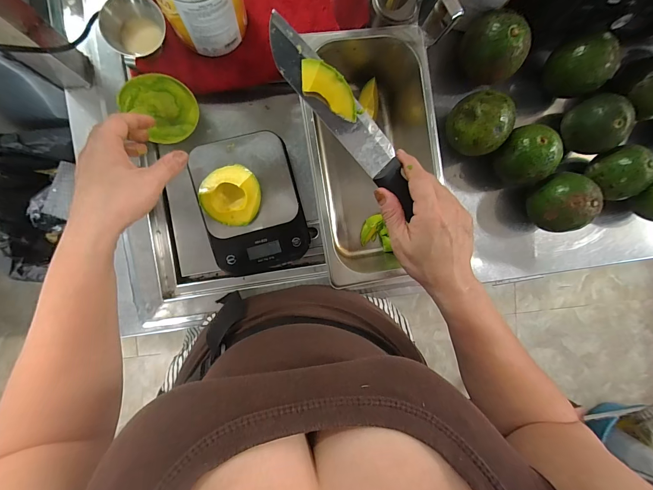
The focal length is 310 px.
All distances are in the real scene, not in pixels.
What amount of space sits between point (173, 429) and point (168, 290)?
331 millimetres

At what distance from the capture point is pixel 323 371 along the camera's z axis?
212 mm

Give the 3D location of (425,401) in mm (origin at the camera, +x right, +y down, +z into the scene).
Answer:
(60, 95, 188)

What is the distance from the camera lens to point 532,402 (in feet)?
0.930

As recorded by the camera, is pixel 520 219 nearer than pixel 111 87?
No

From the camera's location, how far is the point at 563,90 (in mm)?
472

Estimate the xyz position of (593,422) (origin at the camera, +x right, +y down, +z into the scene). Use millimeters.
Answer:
(1163, 772, 1352)

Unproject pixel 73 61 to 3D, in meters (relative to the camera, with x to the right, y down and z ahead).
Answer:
(-0.327, -0.237, 0.402)

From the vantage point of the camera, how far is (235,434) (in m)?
0.166

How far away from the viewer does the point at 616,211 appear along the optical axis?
525 millimetres

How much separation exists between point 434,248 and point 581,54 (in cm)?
39.8

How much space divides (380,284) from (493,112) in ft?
0.923

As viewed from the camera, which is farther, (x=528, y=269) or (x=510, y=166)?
(x=528, y=269)

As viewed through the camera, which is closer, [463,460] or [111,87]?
[463,460]

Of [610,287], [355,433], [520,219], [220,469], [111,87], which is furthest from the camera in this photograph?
[610,287]

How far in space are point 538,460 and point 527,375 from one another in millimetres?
77

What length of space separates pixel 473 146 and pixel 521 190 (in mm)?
129

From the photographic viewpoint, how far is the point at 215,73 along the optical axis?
0.437 metres

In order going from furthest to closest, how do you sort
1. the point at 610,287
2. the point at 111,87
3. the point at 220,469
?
the point at 610,287, the point at 111,87, the point at 220,469

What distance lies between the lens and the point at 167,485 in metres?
0.149

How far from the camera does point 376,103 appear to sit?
0.481 meters

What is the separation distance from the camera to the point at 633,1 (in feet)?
1.326

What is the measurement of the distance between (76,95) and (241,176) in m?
0.255
